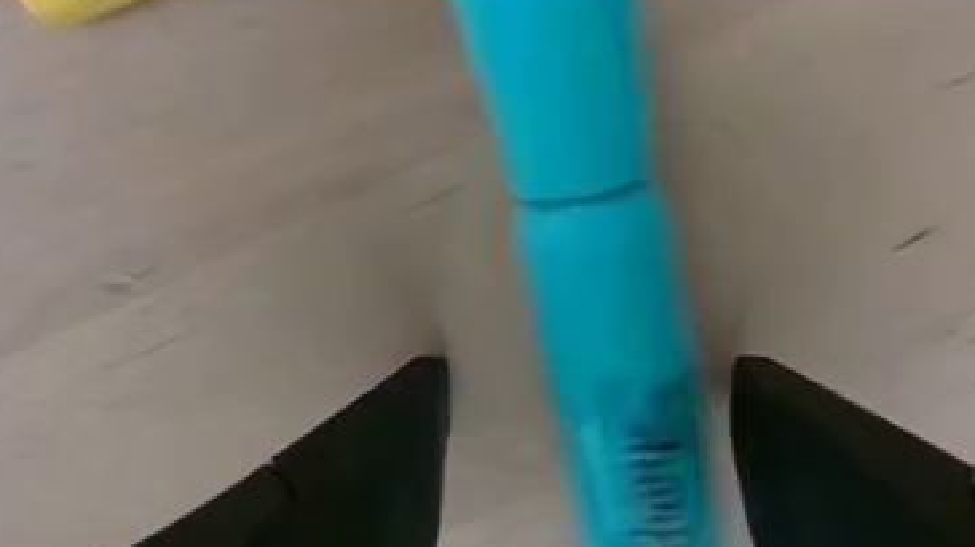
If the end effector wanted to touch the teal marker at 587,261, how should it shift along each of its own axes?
0.001 metres to the right / 0.022 metres up / 0.010 metres back
